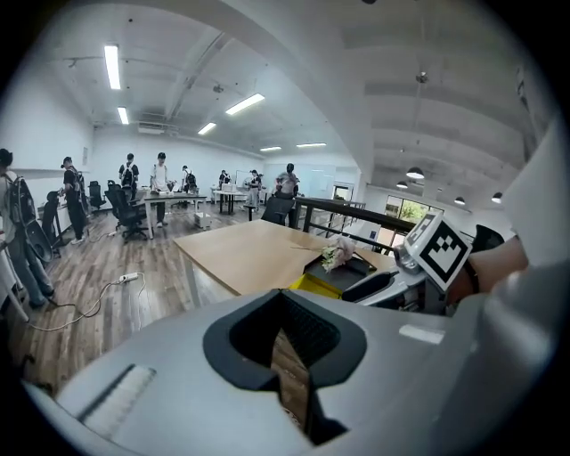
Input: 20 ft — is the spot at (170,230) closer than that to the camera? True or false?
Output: true
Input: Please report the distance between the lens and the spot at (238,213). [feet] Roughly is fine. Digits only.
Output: 16
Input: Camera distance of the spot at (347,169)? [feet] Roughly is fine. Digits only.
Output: 18
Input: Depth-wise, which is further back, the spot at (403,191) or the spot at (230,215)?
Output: spot at (403,191)
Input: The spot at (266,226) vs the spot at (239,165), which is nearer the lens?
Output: spot at (266,226)
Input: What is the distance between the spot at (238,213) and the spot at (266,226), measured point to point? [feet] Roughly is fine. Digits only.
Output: 13
